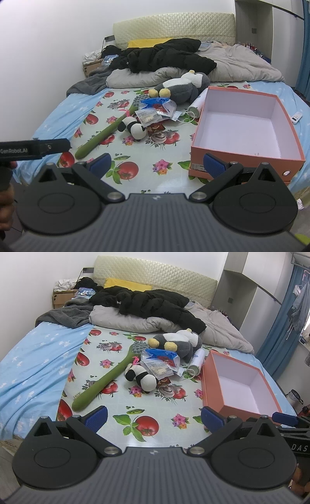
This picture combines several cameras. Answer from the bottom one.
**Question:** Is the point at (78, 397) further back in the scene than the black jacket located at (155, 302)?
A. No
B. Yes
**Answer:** A. No

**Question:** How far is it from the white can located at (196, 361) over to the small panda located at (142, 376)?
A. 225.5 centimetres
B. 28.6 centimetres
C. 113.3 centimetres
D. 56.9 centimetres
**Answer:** B. 28.6 centimetres

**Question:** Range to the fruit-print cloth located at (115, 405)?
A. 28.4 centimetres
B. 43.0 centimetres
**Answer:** B. 43.0 centimetres

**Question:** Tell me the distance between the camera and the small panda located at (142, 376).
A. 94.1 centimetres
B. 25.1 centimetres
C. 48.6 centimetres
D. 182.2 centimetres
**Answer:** C. 48.6 centimetres

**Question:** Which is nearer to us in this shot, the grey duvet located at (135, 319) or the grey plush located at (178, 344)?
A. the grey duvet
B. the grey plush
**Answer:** B. the grey plush

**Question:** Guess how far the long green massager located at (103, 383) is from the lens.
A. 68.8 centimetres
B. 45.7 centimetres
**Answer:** B. 45.7 centimetres

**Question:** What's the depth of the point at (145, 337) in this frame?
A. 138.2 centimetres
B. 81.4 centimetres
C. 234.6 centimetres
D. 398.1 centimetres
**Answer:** B. 81.4 centimetres

